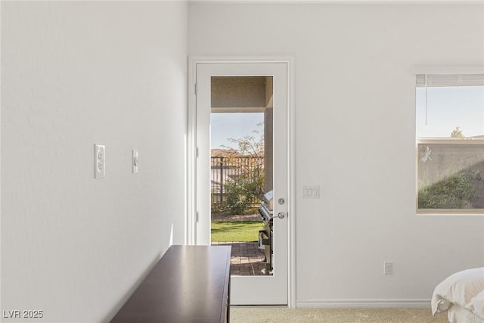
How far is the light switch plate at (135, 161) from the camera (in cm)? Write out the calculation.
Edge pixels: (135, 149), (135, 173)
True size ≈ 9.8 cm
Size in the image = 173 - 149 = 24 px
Focal length ≈ 390 px
Distance = focal length · true size / size in the image = 390 · 9.8 / 24 = 159.3 cm
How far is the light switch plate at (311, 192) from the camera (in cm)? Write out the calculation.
Edge pixels: (302, 192), (319, 192)
True size ≈ 15.1 cm
Size in the image = 319 - 302 = 17 px
Distance = focal length · true size / size in the image = 390 · 15.1 / 17 = 346.4 cm
